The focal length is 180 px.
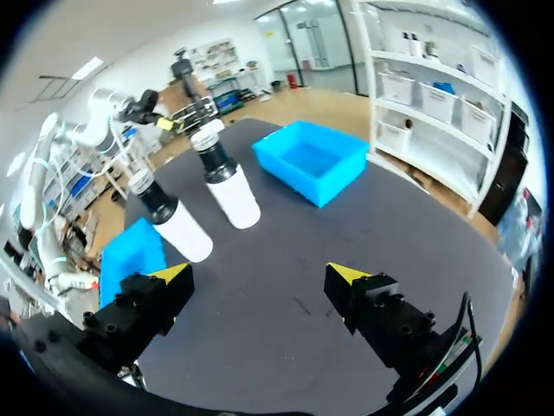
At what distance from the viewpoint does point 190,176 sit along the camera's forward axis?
1.895ft

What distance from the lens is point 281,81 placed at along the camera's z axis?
4041 mm

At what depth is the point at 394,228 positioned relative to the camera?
0.875 feet

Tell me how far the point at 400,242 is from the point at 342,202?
5.49 inches

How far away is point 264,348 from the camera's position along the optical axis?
19.8cm

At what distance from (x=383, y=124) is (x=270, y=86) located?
392.1 cm

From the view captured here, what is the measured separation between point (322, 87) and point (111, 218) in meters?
4.77

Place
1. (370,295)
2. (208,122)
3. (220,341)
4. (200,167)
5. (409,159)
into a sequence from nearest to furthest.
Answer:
(370,295)
(220,341)
(200,167)
(409,159)
(208,122)

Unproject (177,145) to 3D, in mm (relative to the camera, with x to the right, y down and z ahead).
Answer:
(-1715, -1114, 3122)

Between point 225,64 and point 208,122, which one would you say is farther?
point 225,64

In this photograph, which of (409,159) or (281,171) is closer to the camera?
(281,171)

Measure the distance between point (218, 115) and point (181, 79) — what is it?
1.67 meters

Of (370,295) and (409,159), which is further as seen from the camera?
(409,159)

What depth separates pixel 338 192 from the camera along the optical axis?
0.35 meters

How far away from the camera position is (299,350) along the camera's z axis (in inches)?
7.38

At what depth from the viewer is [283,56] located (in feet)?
11.26

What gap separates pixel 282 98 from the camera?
132.94 inches

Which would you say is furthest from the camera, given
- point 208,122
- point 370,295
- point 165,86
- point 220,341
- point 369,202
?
point 165,86

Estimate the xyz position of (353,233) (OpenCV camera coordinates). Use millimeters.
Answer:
(150, 53, 290)

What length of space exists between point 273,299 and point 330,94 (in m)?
3.76

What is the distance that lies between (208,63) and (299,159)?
14.407ft

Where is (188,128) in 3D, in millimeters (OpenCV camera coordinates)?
(-1527, -1443, 3131)

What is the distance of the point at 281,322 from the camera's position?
0.22 metres
